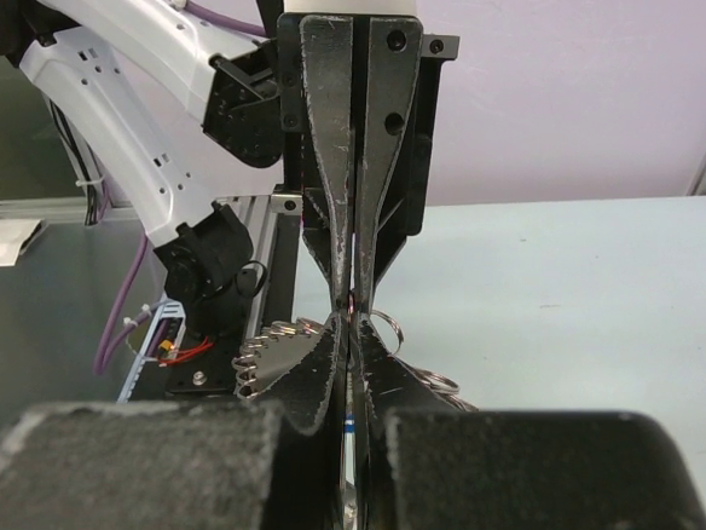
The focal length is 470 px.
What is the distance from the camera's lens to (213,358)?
1.678 feet

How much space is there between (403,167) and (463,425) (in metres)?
0.199

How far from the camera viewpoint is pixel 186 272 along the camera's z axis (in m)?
0.459

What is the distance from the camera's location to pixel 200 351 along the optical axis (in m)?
0.517

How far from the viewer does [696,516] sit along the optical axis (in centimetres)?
3.0

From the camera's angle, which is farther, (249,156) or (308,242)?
(249,156)

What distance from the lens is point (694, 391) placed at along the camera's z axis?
46.7 cm

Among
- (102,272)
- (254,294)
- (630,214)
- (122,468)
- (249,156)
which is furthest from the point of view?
(630,214)

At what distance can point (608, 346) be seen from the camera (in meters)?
0.517

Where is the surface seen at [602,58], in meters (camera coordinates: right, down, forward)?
(0.360, -0.297, 0.676)

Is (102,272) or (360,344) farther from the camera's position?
(102,272)

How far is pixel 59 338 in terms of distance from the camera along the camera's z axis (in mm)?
555

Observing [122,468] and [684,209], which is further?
[684,209]

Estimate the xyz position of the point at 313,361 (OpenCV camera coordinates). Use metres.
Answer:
(-0.008, 0.021, 0.102)

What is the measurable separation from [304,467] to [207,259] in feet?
1.419

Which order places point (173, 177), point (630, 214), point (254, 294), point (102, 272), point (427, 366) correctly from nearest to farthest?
point (173, 177)
point (427, 366)
point (254, 294)
point (102, 272)
point (630, 214)

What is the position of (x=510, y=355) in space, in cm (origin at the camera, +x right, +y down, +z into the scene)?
(17.1, 9.8, 51.2)

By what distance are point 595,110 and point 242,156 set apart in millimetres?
615

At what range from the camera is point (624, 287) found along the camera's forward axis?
0.591m

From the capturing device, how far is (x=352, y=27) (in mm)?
193

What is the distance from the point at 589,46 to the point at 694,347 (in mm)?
431

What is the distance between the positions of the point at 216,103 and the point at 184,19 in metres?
0.064

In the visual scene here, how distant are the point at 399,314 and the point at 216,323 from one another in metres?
0.212
